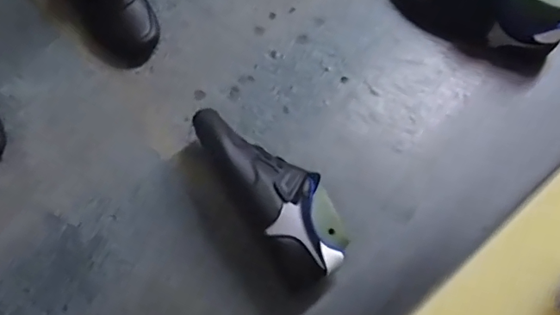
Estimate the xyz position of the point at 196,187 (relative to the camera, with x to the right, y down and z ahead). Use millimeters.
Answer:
(-94, 34, 560)

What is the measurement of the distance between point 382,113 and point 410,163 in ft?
0.236

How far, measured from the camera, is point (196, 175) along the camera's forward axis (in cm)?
56.4

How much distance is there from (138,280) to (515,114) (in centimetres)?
47.3

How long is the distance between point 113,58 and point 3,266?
0.267m

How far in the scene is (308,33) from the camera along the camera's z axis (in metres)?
0.637

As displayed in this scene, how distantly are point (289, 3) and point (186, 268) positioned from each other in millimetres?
356

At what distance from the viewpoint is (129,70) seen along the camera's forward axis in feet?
2.000

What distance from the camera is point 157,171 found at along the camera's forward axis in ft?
1.841

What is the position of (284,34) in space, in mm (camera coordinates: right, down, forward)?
(6, -156, 629)

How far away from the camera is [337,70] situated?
0.603 metres

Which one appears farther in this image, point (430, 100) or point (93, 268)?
point (430, 100)

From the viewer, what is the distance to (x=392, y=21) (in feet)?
2.058

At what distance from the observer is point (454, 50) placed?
1.992 ft

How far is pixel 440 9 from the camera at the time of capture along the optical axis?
0.599 m

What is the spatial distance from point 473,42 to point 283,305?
380mm

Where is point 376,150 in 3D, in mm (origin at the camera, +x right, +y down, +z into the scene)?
(110, -8, 566)

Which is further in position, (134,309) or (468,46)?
(468,46)

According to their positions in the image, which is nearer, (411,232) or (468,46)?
(411,232)

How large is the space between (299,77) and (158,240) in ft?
0.829

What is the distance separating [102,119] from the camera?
1.916ft
